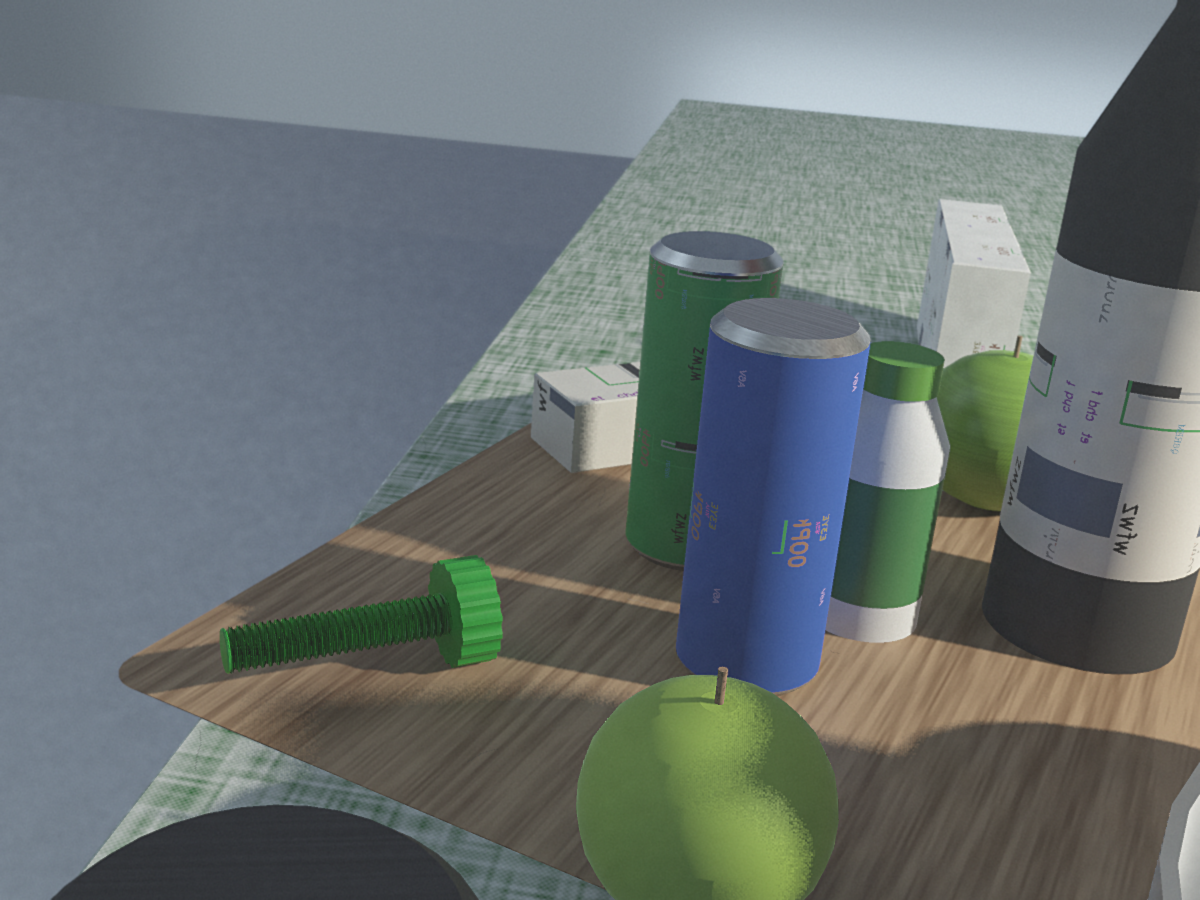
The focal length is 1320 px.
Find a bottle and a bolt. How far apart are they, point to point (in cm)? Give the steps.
Bottle: pixel (890, 496), depth: about 48.7 cm
Bolt: pixel (440, 615), depth: about 46.3 cm
Gap across the image: about 16.8 cm
Depth gap = 48.7 - 46.3 = 2.4 cm
Total distance = sqrt(gap across the image^2 + depth gap^2) = sqrt(16.8^2 + 2.4^2) = 17.0 cm
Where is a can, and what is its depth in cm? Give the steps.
Location: (769, 489)
Edge pixels: (693, 483), (844, 506)
Apparent size = sqrt((844 - 693)^2 + (506 - 483)^2) = 153 px
Actual size: about 5.1 cm
Distance from the camera = focal length * actual size / apparent size = 1320 * 5.1 / 153 = 44.0 cm
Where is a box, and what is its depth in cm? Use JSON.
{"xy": [972, 282], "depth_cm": 71.6}
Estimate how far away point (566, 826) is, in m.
0.40
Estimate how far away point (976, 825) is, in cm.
41.3
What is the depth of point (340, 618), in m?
0.45
